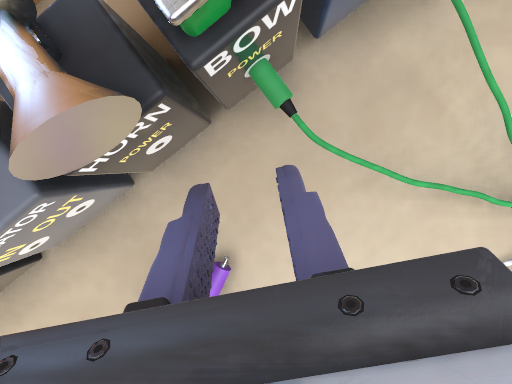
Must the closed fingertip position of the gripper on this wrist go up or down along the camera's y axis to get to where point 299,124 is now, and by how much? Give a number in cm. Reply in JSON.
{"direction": "up", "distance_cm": 4.5}

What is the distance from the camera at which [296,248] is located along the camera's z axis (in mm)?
94

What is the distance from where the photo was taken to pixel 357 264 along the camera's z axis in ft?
0.848

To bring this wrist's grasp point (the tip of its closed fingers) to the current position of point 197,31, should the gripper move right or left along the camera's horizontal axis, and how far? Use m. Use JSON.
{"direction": "left", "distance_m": 0.022}

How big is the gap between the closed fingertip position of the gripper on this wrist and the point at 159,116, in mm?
65

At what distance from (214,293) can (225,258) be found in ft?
0.100

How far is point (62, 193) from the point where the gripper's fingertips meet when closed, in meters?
0.108

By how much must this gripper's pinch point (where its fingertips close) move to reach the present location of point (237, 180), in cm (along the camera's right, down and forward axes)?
(-1.1, -1.0, 10.7)

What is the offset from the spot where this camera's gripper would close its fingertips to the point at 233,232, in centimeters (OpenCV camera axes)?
(-1.5, 3.5, 11.1)

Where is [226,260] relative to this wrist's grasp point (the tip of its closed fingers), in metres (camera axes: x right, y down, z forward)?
(-0.020, 0.057, 0.103)

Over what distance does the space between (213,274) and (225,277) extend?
1.0 cm

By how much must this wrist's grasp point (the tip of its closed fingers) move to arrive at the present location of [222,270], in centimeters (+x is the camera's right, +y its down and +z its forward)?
(-2.3, 6.5, 9.9)

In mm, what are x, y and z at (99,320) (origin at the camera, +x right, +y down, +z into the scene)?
(-35, 29, 68)

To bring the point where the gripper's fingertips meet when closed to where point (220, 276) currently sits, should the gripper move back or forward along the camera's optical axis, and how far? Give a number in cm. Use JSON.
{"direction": "forward", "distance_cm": 10.0}

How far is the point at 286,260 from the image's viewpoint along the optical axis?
0.861 feet

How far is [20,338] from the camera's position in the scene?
0.225 feet

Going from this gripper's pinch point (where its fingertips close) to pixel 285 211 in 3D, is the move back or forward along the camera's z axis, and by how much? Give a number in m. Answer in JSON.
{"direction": "back", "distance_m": 0.040}

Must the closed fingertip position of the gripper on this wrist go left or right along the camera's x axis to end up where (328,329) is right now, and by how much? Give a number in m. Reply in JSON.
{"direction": "right", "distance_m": 0.017}

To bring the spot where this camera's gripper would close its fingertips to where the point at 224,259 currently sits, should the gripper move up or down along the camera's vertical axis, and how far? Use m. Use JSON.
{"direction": "down", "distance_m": 0.057}
